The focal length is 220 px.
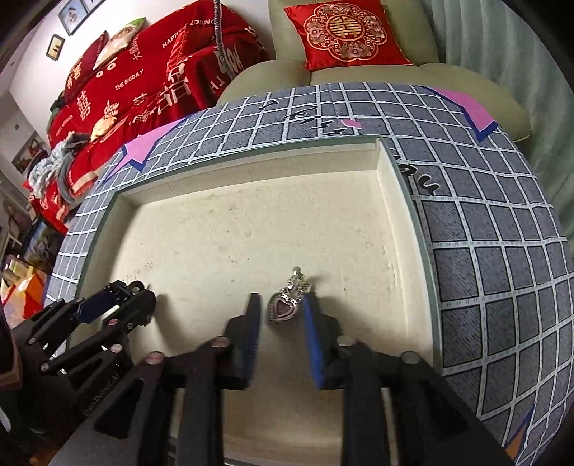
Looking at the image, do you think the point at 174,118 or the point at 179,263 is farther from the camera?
the point at 174,118

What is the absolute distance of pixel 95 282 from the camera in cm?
17.4

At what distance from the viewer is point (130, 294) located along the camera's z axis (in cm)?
14.2

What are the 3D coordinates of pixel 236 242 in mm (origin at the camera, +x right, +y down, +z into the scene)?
(-34, -2, 166)

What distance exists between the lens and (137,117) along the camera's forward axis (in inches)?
29.19

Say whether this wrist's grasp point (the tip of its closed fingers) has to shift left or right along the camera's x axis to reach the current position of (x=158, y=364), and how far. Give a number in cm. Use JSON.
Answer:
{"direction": "left", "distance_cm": 4.4}

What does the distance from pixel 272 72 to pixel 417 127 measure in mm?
541

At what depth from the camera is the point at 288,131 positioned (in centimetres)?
22.6

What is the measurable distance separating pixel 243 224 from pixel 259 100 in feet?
0.810

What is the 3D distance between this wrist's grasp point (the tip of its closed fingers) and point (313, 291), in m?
0.020

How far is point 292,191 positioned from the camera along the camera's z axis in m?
0.178

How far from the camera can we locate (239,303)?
0.466 feet

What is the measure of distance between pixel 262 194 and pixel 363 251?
96 millimetres

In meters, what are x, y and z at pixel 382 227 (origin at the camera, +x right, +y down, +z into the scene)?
(0.072, -0.013, 0.145)

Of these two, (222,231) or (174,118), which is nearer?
(222,231)

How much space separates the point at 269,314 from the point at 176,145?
29.3cm

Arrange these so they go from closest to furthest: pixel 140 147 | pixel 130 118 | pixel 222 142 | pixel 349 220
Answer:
pixel 349 220 → pixel 222 142 → pixel 140 147 → pixel 130 118

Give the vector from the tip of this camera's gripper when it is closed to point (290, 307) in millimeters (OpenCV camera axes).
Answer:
(4, 1, -1)

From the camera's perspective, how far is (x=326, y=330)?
8.5 centimetres

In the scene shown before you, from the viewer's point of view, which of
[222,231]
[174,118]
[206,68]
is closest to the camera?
[222,231]

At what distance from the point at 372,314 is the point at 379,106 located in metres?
0.252

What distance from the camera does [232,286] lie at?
14.9 centimetres

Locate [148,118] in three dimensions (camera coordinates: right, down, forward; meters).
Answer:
(-0.587, -0.563, 0.727)

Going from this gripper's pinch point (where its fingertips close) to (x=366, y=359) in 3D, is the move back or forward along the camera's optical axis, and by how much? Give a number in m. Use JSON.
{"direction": "back", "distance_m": 0.064}

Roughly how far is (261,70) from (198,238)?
64.1cm

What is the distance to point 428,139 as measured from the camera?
17.9 cm
